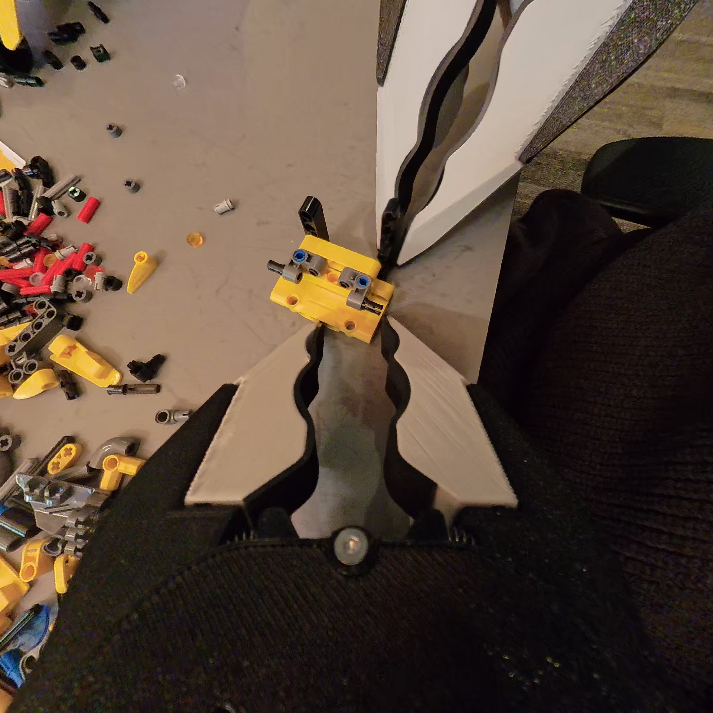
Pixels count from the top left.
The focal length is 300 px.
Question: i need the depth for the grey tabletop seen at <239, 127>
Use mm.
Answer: 186 mm

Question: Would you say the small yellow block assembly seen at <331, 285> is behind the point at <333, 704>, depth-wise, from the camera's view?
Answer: yes

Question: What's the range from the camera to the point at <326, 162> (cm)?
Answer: 17.7 cm

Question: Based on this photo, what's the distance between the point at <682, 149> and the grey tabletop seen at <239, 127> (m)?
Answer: 0.366 m

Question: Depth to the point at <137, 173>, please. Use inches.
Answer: 7.2 in

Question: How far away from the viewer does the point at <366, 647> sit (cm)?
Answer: 4.1 cm

